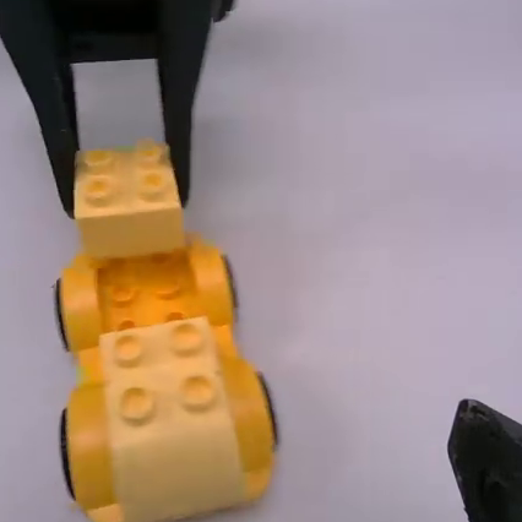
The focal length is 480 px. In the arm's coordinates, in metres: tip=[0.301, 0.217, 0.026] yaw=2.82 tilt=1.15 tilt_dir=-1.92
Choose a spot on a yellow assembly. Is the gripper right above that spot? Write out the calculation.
Yellow assembly: at (168, 423)
Spot straight below the gripper: (212, 473)
Offset right in the image ≈ -0.011 m
Offset up in the image ≈ 0.011 m
Image right, in the arm's axes = (cos(yaw), sin(yaw)) = (cos(2.82), sin(2.82)) = (-0.949, 0.316)
Image up, in the arm's axes = (-sin(yaw), cos(yaw)) = (-0.316, -0.949)
Move = offset right * image right + offset up * image up = -0.011 * (-0.949, 0.316) + 0.011 * (-0.316, -0.949) = (0.007, -0.014) m
New position = tip + move = (0.301, 0.217) + (0.007, -0.014) = (0.308, 0.203) m
Length of the move = sqrt(0.007^2 + (-0.014)^2) = 0.016 m
Lined up (within 0.02 m)? 0.016 < 0.02, so yes
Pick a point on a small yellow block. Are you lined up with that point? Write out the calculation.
Small yellow block: at (128, 202)
Spot straight below the gripper: (212, 473)
Offset right in the image ≈ -0.026 m
Offset up in the image ≈ 0.071 m
Image right, in the arm's axes = (cos(yaw), sin(yaw)) = (cos(2.82), sin(2.82)) = (-0.949, 0.316)
Image up, in the arm's axes = (-sin(yaw), cos(yaw)) = (-0.316, -0.949)
Move = offset right * image right + offset up * image up = -0.026 * (-0.949, 0.316) + 0.071 * (-0.316, -0.949) = (0.002, -0.076) m
New position = tip + move = (0.301, 0.217) + (0.002, -0.076) = (0.303, 0.141) m
Length of the move = sqrt(0.002^2 + (-0.076)^2) = 0.076 m
Lined up (within 0.02 m)? 0.076 >= 0.02, so no
